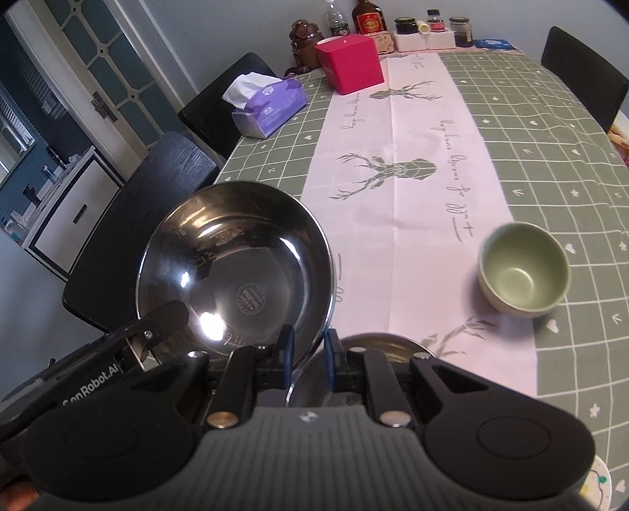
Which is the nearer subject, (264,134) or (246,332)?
(246,332)

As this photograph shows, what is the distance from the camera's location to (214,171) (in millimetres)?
606

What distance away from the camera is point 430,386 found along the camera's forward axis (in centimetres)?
6.6

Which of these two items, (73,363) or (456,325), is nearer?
(73,363)

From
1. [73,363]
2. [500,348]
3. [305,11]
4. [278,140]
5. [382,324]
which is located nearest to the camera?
[73,363]

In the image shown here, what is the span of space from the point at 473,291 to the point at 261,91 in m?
0.57

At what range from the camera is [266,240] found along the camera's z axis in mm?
177

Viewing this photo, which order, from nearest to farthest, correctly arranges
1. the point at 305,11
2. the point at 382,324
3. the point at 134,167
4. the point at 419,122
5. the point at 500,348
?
the point at 500,348 → the point at 382,324 → the point at 419,122 → the point at 305,11 → the point at 134,167

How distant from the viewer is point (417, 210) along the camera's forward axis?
0.36 m

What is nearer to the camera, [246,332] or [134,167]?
[246,332]

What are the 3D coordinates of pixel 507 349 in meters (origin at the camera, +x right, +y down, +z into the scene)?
(0.190, 0.082, 0.229)

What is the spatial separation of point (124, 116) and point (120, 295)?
160.6 centimetres

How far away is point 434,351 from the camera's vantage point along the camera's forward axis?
257 millimetres

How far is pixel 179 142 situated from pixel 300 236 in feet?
1.74

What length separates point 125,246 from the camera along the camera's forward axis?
17.42 inches

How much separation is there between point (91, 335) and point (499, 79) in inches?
81.23

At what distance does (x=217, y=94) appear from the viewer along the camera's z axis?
2.146 ft

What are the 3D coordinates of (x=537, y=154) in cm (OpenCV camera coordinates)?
(35.8, -17.4, 33.7)

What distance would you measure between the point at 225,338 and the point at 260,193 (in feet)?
0.29

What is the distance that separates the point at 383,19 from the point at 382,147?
61.7cm

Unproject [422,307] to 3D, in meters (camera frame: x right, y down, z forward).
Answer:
(0.116, 0.044, 0.287)

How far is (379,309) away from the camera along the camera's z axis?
0.993 ft

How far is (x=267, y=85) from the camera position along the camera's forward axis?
57.1cm
